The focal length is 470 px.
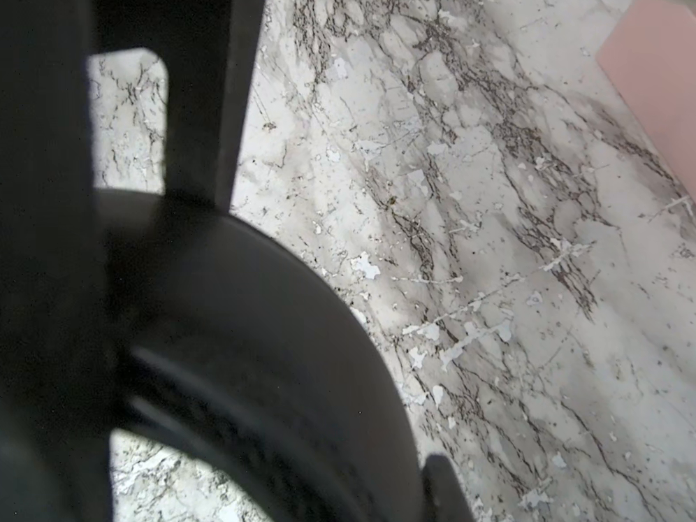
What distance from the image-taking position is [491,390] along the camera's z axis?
0.244 meters

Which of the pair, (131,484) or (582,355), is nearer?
(131,484)

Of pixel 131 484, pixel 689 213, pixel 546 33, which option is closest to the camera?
pixel 131 484

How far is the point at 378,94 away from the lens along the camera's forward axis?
0.964 ft

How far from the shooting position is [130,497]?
228 mm

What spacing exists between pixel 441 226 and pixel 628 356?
11.9cm

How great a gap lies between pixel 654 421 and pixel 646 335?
0.136 feet

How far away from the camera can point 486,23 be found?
31.3cm

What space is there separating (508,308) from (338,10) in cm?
21.7

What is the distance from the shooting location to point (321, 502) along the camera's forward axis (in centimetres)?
5.7

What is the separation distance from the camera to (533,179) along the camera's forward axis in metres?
0.279

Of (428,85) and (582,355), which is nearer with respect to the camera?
(582,355)

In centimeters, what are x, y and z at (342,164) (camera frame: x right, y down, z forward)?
(-0.2, -5.5, 27.9)

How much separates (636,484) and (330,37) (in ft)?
0.973

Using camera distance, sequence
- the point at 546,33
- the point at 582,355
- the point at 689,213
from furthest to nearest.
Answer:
the point at 546,33 > the point at 689,213 > the point at 582,355

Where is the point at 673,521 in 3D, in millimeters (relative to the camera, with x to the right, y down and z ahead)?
(157, 116, 228)

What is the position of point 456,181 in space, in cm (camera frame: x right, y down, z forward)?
(6.6, -4.6, 27.8)

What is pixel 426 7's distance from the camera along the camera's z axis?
316mm

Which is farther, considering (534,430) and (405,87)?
(405,87)

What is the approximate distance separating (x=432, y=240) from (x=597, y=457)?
0.428 ft

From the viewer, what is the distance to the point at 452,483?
8.9cm

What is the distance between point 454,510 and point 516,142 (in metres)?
0.249

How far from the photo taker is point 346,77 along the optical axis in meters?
0.297
